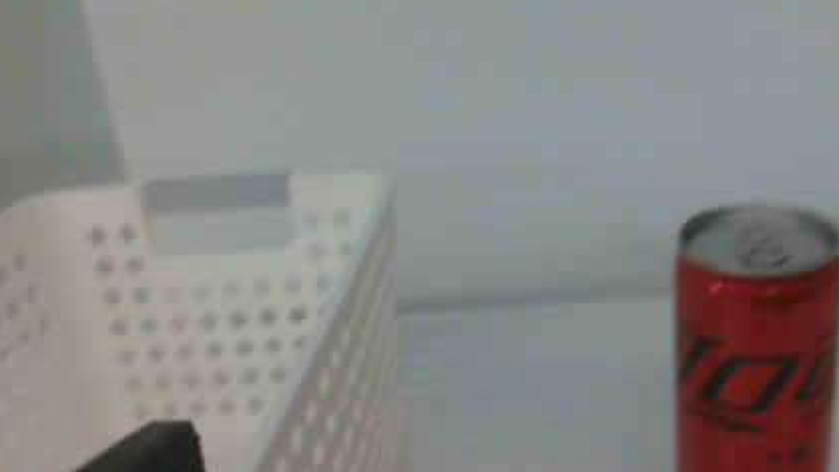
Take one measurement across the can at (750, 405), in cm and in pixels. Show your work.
True span ~ 5.3 cm
Edge pixels: (677, 405), (833, 405)
Apparent span = 833 - 677 = 156 px
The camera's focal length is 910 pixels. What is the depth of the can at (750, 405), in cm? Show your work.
Distance from the camera = focal length * true span / apparent span = 910 * 5.3 / 156 = 30.9 cm
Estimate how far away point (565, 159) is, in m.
0.585
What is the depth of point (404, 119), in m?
0.571
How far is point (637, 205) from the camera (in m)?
0.602
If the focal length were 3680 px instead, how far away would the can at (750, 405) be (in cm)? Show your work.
Distance from the camera = focal length * true span / apparent span = 3680 * 5.3 / 156 = 125.0 cm
